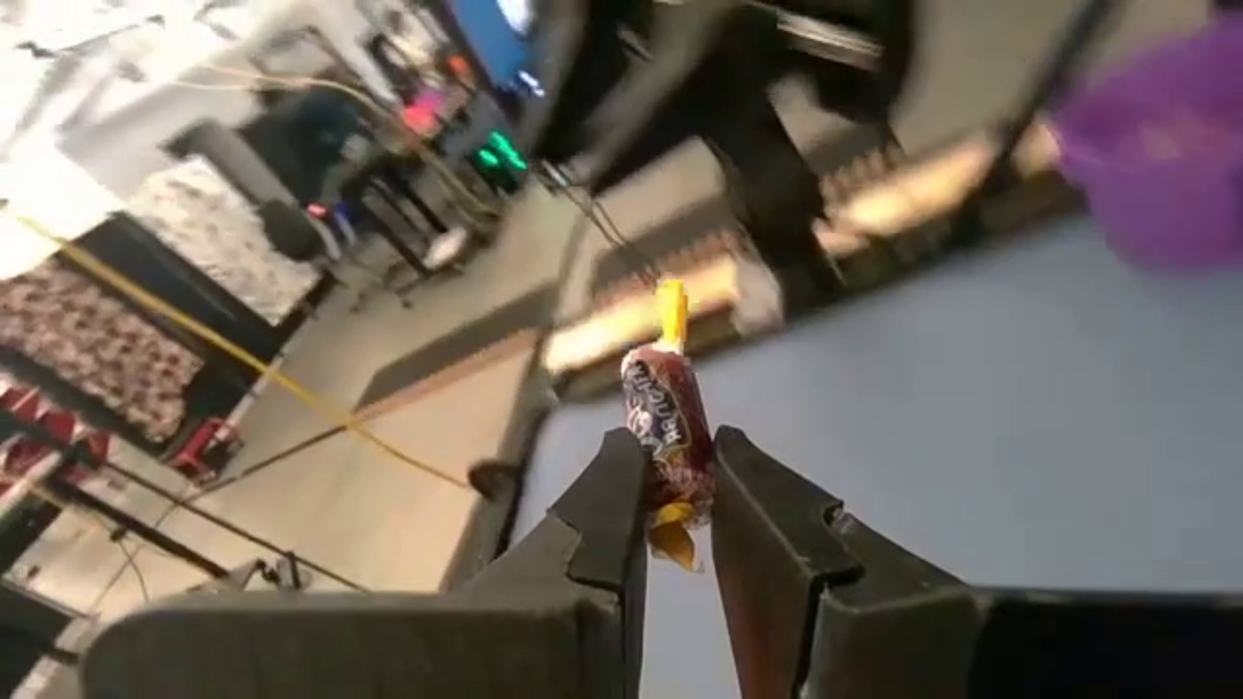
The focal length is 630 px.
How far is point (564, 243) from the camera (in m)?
3.915
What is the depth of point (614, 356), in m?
0.801
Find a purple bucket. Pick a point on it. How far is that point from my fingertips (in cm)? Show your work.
Where the fingertips would meet: at (684, 465), depth ≈ 11.0 cm
Purple bucket: at (1150, 127), depth ≈ 44.8 cm
Ahead = object depth - fingertip depth = 44.8 - 11.0 = 33.8 cm
Right of the fingertips ≈ 36.8 cm
Down from the fingertips ≈ -18.4 cm
Distance = √(ahead² + right² + down²) = √(33.8² + 36.8² + (-18.4)²) = 53.2 cm
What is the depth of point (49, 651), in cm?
233.5
